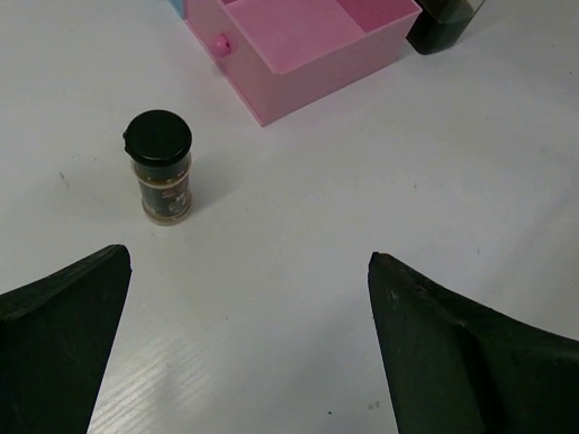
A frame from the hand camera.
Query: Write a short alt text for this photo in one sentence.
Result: A small dark-capped jar and a pink container sit on a white surface in front of two dark gripper fingers.
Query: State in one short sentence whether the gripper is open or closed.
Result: The gripper is open.
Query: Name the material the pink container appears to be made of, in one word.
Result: Plastic
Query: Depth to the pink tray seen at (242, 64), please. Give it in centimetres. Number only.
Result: 37.8
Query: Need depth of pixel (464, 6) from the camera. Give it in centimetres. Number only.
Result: 43.1
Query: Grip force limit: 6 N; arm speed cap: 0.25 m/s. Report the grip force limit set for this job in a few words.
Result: 6 N
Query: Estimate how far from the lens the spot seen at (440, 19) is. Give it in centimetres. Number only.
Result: 43.9
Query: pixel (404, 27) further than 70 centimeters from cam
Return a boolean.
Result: False
